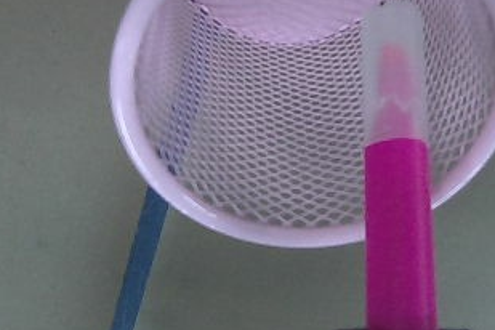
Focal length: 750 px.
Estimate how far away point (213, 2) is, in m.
0.245
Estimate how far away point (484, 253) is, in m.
0.341
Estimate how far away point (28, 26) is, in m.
0.248
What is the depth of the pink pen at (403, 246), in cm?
15.7
